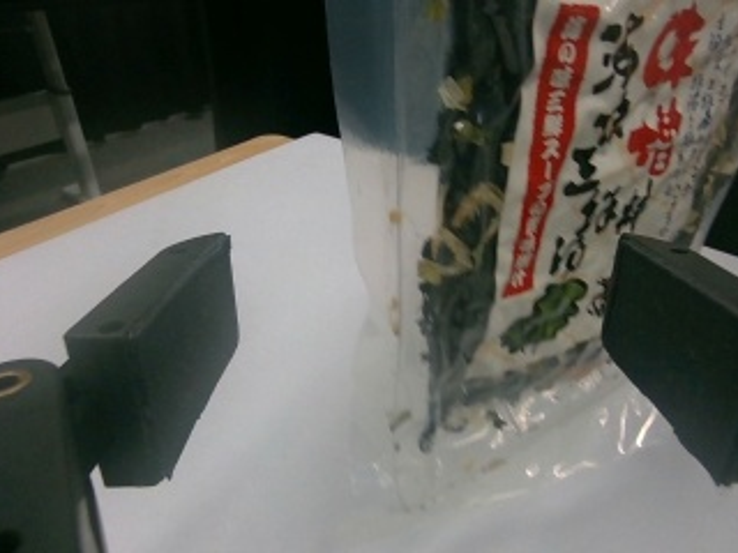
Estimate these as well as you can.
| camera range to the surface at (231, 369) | 29.6 cm |
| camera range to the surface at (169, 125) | 243.9 cm |
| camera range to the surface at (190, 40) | 235.2 cm |
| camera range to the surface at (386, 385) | 28.9 cm |
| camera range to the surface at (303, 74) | 140.1 cm |
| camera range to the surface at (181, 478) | 23.7 cm |
